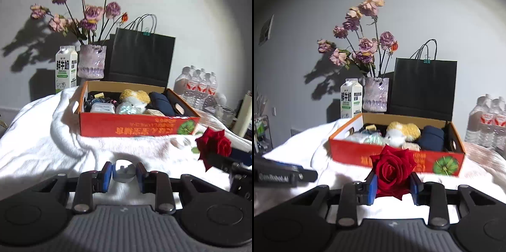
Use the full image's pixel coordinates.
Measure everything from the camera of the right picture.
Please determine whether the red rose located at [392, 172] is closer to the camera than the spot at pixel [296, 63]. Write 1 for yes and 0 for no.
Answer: 1
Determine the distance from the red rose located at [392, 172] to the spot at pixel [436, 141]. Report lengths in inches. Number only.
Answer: 12.4
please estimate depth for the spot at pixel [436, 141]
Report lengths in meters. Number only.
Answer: 0.408
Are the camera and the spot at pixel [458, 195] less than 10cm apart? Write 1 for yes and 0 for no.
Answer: 1
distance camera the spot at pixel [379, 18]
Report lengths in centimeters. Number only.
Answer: 68.2
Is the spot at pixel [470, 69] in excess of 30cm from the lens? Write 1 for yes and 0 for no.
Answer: 1
